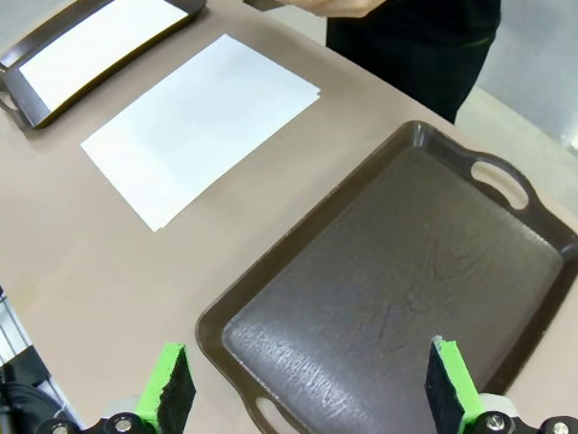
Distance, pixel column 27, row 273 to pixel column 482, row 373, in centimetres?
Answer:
Around 51.5 centimetres.
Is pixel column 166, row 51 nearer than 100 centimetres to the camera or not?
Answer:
Yes.
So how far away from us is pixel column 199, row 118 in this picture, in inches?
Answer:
Around 21.1 inches.
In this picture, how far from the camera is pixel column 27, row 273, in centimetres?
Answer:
Around 46.4 centimetres.
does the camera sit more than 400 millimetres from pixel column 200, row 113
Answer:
Yes.
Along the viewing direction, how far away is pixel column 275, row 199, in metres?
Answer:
Around 0.475 metres.
